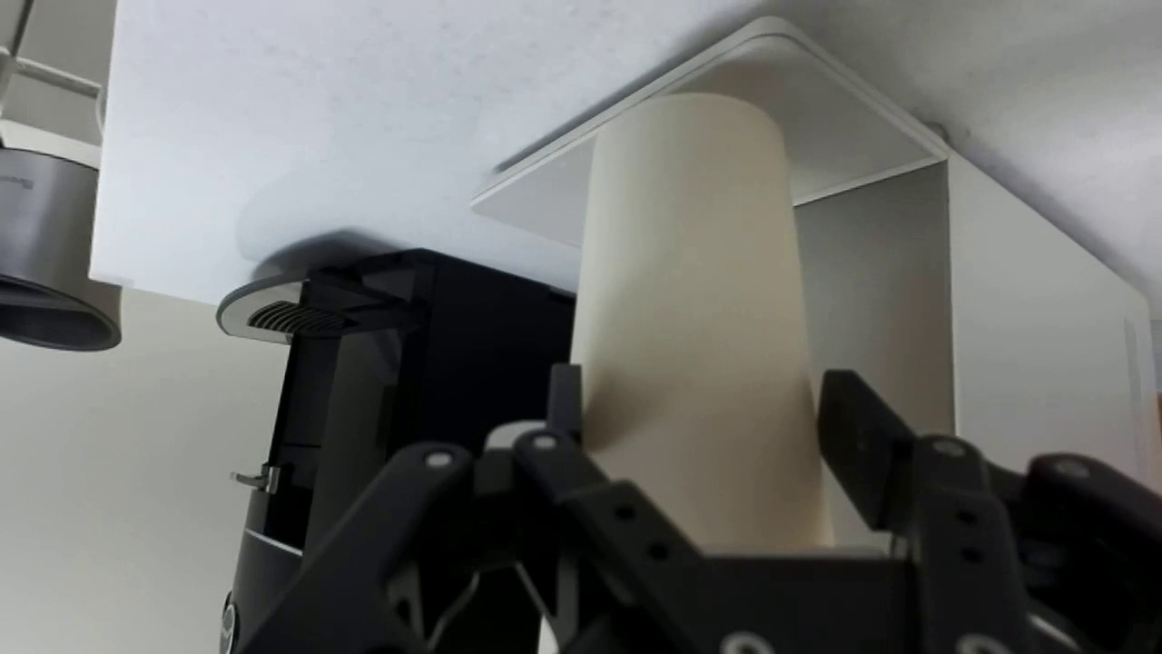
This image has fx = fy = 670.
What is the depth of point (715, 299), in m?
0.167
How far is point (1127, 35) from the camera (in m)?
0.200
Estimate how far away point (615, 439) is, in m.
0.156
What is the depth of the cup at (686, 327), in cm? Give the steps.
Actual size ≈ 6.3 cm
Edge pixels: (572, 340), (805, 315)
Apparent size = √((805 - 572)² + (340 - 315)²) = 234 px
Distance from the camera = focal length · actual size / apparent size = 670 · 6.3 / 234 = 18.0 cm
